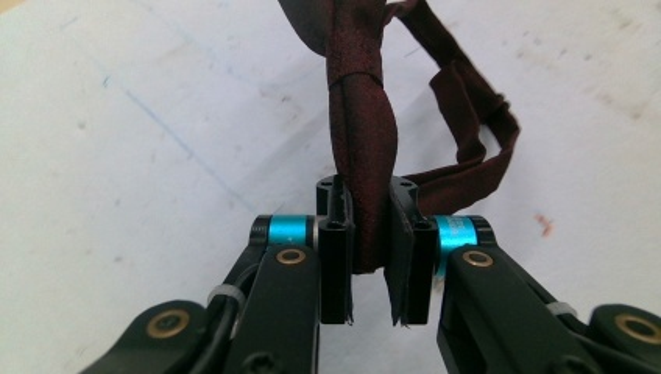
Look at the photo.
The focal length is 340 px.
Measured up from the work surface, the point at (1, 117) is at 0 mm.
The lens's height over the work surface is 161 mm.
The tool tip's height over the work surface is 54 mm.
